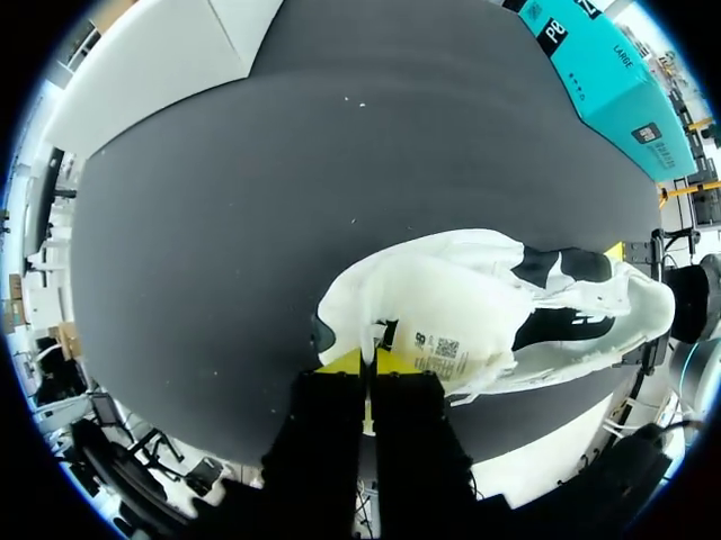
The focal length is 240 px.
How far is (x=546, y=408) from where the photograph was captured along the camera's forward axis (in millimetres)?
171

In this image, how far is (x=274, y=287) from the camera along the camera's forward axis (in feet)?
0.522

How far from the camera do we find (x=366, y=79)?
0.163 m

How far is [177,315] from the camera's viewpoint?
155 mm

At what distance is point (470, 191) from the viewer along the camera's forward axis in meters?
0.166

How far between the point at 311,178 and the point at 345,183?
2.5 cm

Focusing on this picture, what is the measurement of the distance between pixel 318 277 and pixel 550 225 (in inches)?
8.14

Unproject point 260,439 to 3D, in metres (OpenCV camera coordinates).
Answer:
(-0.101, 0.165, 0.157)

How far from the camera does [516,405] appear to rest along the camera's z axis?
0.552 feet

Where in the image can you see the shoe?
(486, 320)

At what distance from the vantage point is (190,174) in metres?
0.155

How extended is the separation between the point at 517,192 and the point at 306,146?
0.579 ft

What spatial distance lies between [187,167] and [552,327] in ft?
1.138

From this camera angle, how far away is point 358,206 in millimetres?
162

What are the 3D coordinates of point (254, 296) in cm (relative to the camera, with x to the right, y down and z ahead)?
(-8.4, 2.5, 15.8)
